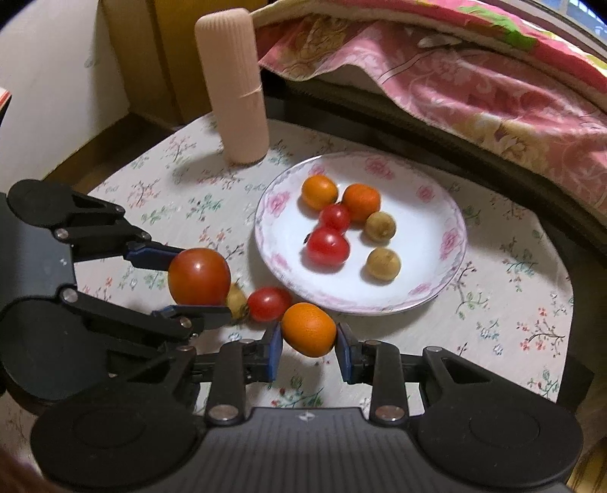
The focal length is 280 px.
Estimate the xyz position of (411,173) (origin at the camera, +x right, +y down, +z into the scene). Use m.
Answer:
(0.108, -0.092, 0.267)

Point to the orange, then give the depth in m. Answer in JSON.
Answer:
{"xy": [309, 329], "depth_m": 0.134}

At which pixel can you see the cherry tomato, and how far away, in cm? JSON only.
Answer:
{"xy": [268, 303], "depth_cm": 20.5}

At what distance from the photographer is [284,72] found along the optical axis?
27.4cm

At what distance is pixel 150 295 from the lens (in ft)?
0.768

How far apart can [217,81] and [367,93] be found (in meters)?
0.166

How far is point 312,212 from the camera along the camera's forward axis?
27.0 cm

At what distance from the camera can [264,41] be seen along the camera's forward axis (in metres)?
0.281

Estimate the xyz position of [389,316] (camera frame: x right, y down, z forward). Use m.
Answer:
(0.065, 0.042, 0.214)

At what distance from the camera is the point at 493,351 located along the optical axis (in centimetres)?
18.7

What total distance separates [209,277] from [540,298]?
290 millimetres

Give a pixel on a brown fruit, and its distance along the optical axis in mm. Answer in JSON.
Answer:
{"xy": [236, 299], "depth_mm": 206}

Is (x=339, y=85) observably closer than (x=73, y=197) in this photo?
No

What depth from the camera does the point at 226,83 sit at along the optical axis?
0.236 m

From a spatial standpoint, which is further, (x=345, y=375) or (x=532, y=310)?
(x=532, y=310)

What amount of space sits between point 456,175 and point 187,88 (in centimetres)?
69.1

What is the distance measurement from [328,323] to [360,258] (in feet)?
0.369

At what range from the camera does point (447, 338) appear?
199 millimetres

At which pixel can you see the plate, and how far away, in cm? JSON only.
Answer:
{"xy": [453, 242], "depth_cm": 21.7}

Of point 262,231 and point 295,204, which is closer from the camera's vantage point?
point 262,231

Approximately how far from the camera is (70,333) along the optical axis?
0.075 meters
